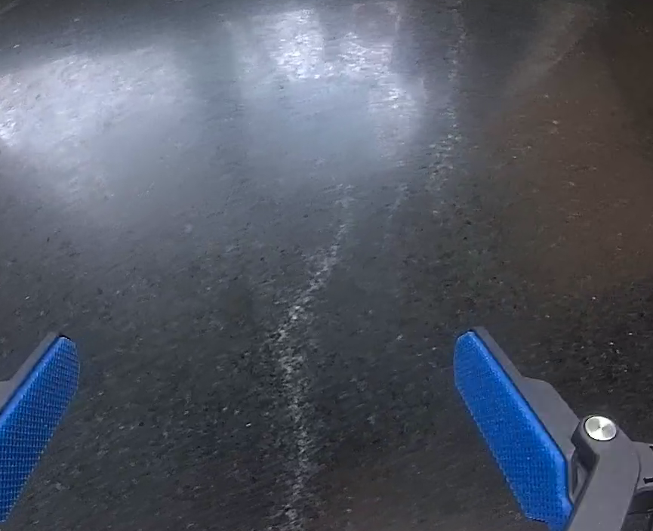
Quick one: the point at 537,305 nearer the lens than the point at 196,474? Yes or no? no
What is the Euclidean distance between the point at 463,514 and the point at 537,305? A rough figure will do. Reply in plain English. About 9 cm.
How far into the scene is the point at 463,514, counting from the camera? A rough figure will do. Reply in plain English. Approximately 16 cm.
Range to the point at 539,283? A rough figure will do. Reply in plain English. It's about 19 cm away.
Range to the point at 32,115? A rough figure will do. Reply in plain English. The camera is 18 cm from the point at 32,115.
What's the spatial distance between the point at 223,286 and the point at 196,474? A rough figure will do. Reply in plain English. Estimated: 7 cm.
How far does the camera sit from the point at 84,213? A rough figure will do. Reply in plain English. Estimated at 17 cm.
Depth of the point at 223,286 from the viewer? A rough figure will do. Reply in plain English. Looks like 17 cm.
